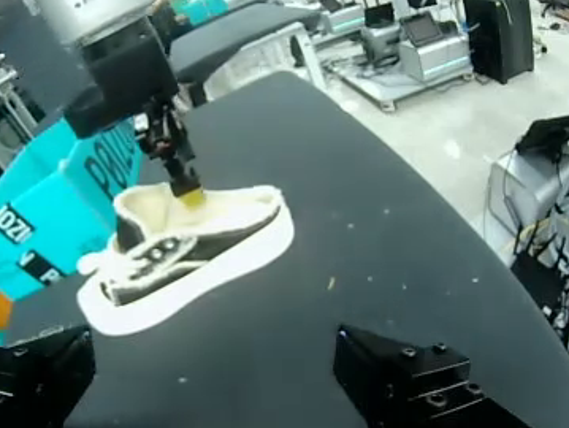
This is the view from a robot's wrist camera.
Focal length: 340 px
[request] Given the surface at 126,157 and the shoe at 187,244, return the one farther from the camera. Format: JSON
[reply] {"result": "surface at 126,157"}
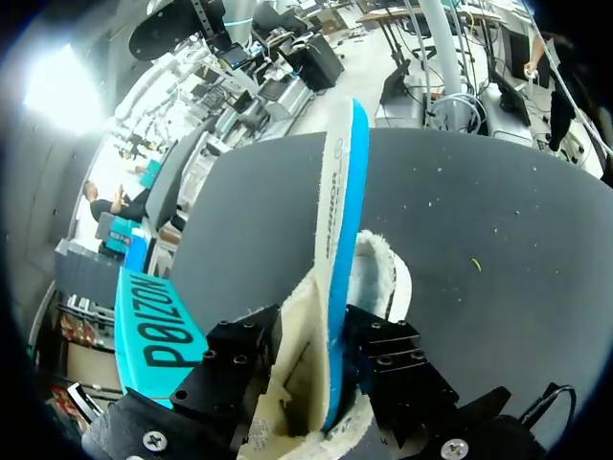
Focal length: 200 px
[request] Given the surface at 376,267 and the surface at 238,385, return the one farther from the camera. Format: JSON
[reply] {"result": "surface at 376,267"}
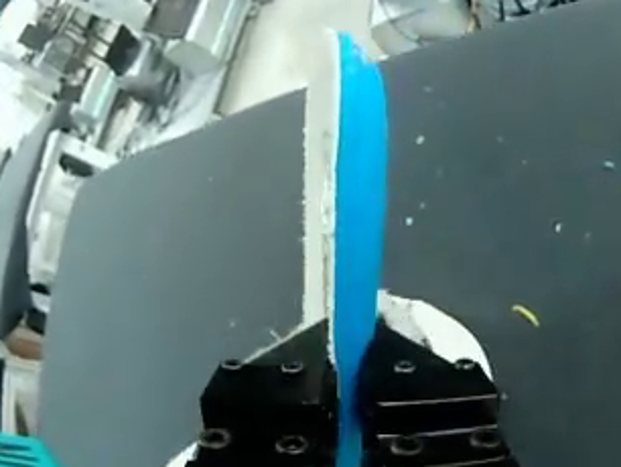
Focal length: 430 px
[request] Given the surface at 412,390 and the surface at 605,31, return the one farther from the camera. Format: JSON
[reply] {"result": "surface at 605,31"}
